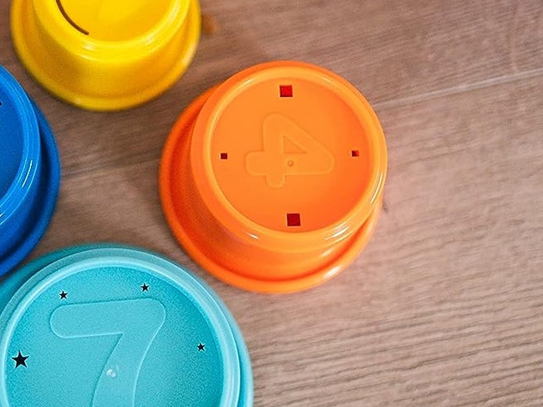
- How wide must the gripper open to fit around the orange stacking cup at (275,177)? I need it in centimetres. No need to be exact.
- 6cm
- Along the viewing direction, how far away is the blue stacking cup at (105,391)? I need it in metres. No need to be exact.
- 0.48m
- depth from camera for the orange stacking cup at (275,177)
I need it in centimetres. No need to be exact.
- 49cm
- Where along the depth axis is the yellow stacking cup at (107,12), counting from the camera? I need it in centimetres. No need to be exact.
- 50cm
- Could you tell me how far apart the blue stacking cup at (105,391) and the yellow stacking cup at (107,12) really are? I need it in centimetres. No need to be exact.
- 11cm
